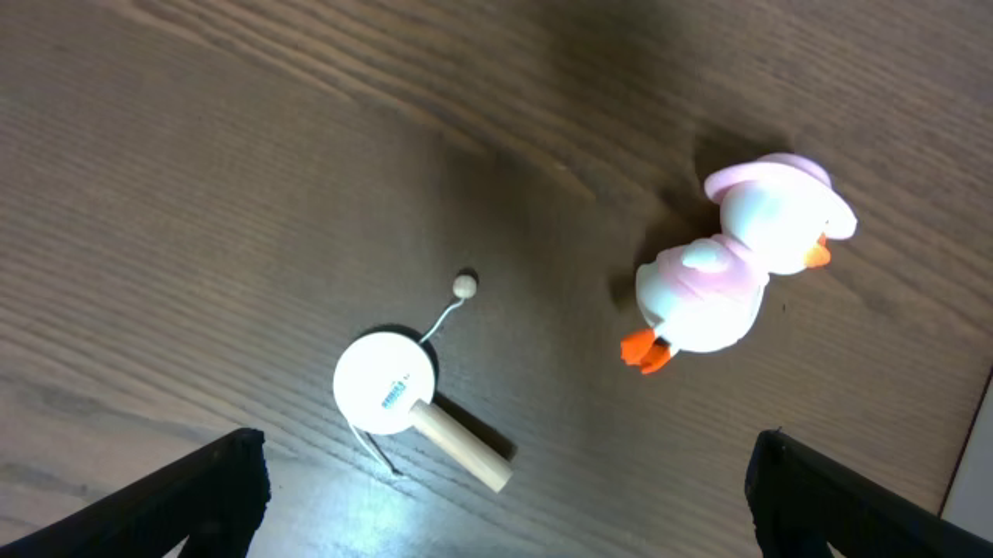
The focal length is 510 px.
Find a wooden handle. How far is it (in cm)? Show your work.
Position in the image: (436, 425)
Endpoints: (413, 406), (506, 481)
Apparent span = sqrt((506 - 413)^2 + (481 - 406)^2) = 119 px
True span ≈ 5.9 cm
Depth = focal length * true span / apparent span = 510 * 5.9 / 119 = 25.3 cm
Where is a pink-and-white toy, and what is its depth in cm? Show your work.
Position in the image: (784, 211)
Endpoints: (622, 348), (823, 170)
Apparent span = sqrt((823 - 622)^2 + (348 - 170)^2) = 268 px
True span ≈ 11.8 cm
Depth = focal length * true span / apparent span = 510 * 11.8 / 268 = 22.5 cm
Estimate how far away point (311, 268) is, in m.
0.260
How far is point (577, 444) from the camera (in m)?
0.265
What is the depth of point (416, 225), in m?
0.264
